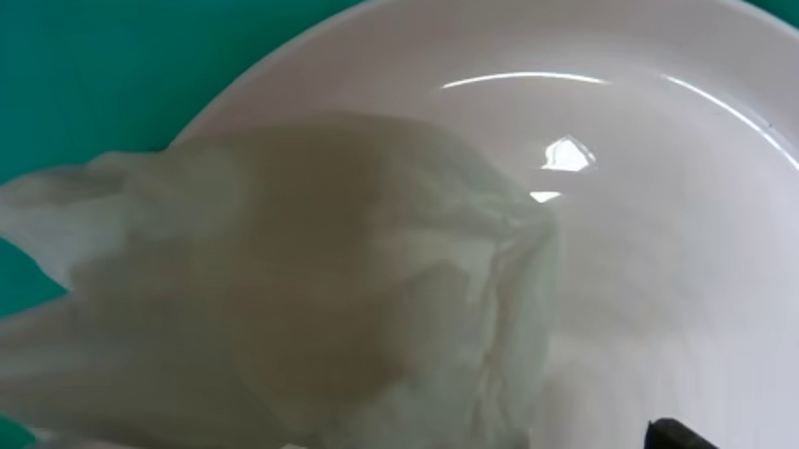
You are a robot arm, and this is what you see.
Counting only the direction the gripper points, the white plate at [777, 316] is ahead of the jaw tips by 36 mm.
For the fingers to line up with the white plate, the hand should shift 72 mm to the right.
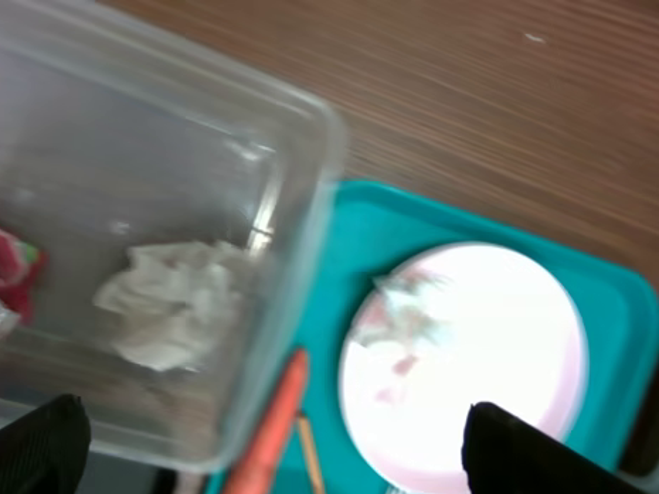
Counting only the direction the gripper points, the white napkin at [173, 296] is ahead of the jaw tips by 159 mm.
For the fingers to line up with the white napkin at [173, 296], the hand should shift 60 mm to the left.
